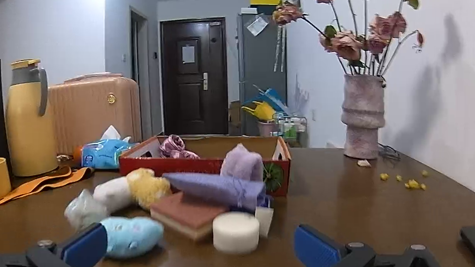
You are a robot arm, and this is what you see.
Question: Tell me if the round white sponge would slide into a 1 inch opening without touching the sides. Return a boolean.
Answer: False

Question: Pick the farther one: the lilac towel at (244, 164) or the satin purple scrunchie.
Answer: The satin purple scrunchie is more distant.

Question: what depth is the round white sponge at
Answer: Somewhere near 13.5 inches.

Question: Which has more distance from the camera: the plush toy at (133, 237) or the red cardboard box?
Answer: I'd go with the red cardboard box.

